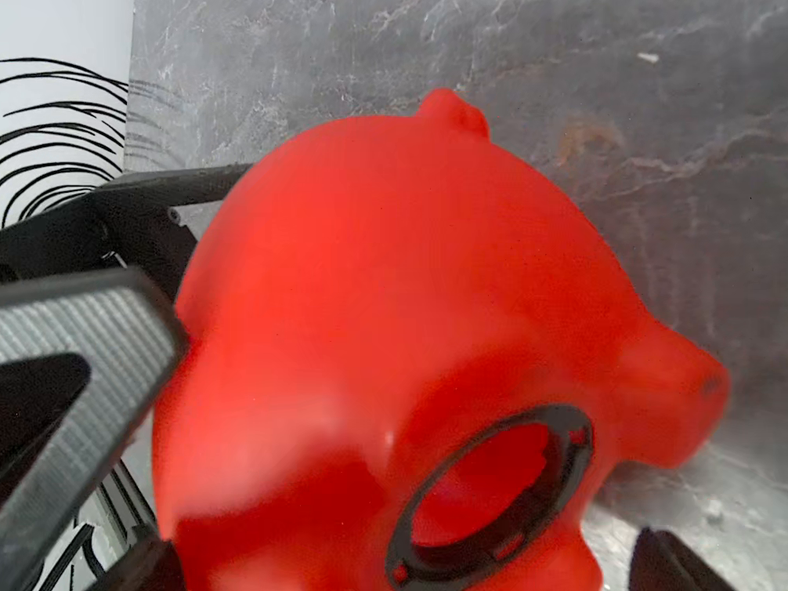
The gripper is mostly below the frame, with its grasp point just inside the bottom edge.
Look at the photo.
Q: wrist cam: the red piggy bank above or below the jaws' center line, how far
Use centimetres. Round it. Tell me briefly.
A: The red piggy bank is 4 centimetres up.
